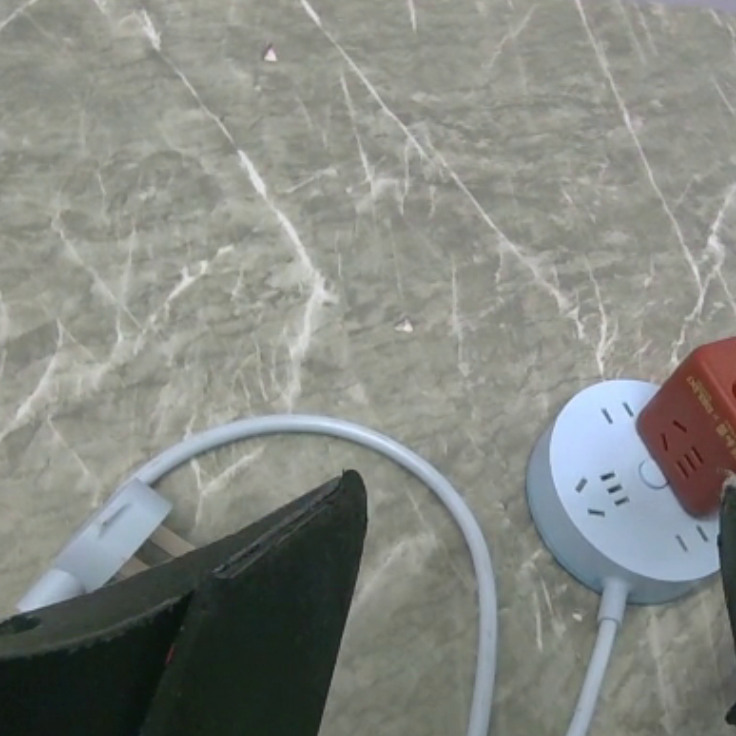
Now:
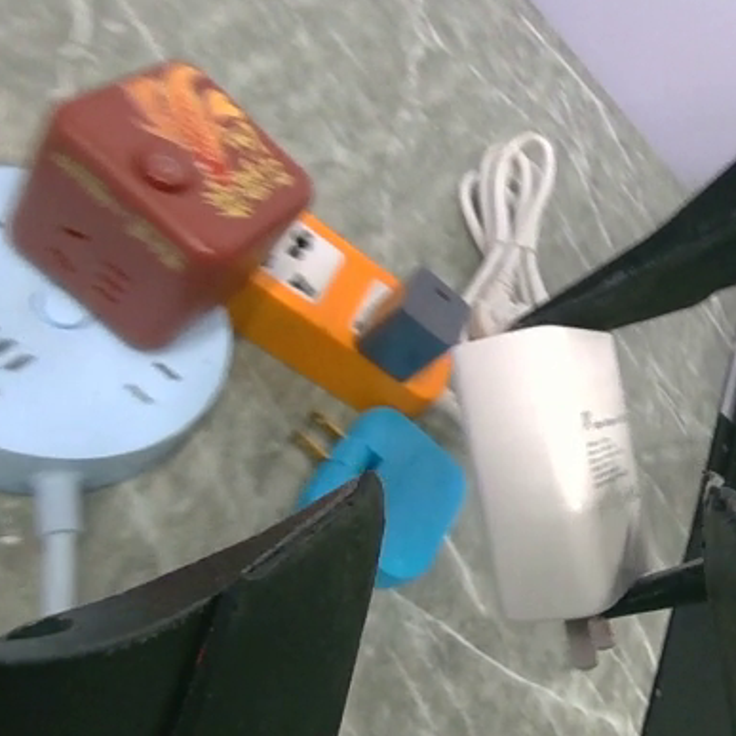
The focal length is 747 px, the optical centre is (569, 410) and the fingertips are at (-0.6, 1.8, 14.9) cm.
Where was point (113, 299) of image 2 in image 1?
[686, 474]
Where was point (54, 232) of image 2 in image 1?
[667, 424]
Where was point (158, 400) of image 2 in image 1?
[690, 551]
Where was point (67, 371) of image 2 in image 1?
[644, 514]
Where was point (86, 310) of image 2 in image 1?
[665, 479]
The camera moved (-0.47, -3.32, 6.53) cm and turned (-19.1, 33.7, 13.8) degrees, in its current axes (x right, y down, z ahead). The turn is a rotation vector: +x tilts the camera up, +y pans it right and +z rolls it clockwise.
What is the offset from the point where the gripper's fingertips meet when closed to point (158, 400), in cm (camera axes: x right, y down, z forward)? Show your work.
Match in image 1: (690, 551)
Lens distortion: small
With the camera's turn undone = (690, 551) rotated by (19.1, -33.7, -13.8) degrees = (230, 318)
Shift in y = 318 − 400 = -82 px
Pixels from centre = 318 − 410 = -92 px
Depth = (focal length × move down − pixels from centre × move ahead) / shift = (747 × (-3.32) − (-92) × 6.53) / (-82) = (-2480.04 − (-600.76)) / (-82) = -1879.28 / (-82) = 22.9 cm
Right of the camera = (x − centre x) × depth / focal length = (158 − 569) × 22.9 / 747 = -12.6 cm
Down from the camera = (y − centre y) × depth / focal length = (400 − 410) × 22.9 / 747 = -0.3 cm
Offset = (right, down, depth) − fingertips = (-12.6, -0.3, 22.9) − (-0.6, 1.8, 14.9) = (-12.0, -2.1, 8.0) cm
If I closed now, would that point be between the fingertips? no
